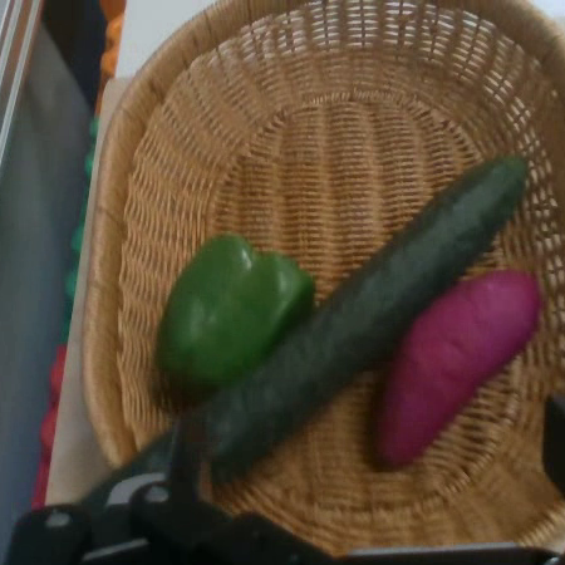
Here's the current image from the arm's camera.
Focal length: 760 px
Please estimate the real-world length of the sweet potato, taking its longest visible dimension. [inches]
Roughly 4.0 in at its longest.
How far does the camera sit from the wicker basket? [inches]
19.2 in from the camera.
Tell me if the sweet potato would slide into a 3 in opening without touching the sides. True or false?
True
Looking at the picture, what's the actual width of the green pepper? [inches]
3.1 in wide.
